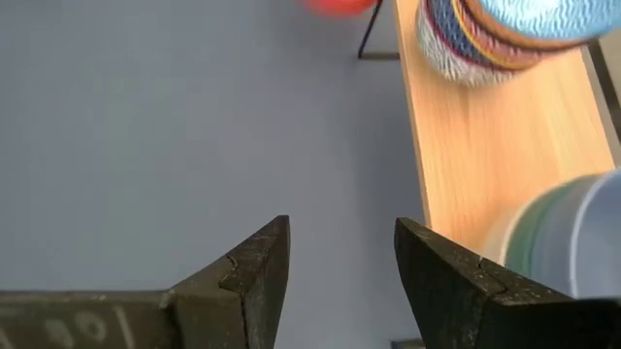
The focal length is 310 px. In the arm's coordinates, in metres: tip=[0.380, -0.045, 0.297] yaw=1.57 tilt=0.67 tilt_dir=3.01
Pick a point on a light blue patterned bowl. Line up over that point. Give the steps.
Light blue patterned bowl: pixel (555, 19)
Going straight down, the gripper lands at: (297, 261)
Offset right in the image ≈ 0.154 m
Offset up in the image ≈ 0.146 m
Image right, in the arm's axes = (cos(yaw), sin(yaw)) = (cos(1.57), sin(1.57)) = (0.001, 1.000)
Image up, in the arm's axes = (-sin(yaw), cos(yaw)) = (-1.000, 0.001)
Move = offset right × image right + offset up × image up = 0.154 × (0.001, 1.000) + 0.146 × (-1.000, 0.001) = (-0.146, 0.154) m
Goal = tip + move = (0.380, -0.045) + (-0.146, 0.154) = (0.234, 0.109) m
Length of the move = √((-0.146)² + 0.154²) = 0.212 m
Lined up to begin with (within 0.02 m)? 0.212 ≥ 0.02, so no
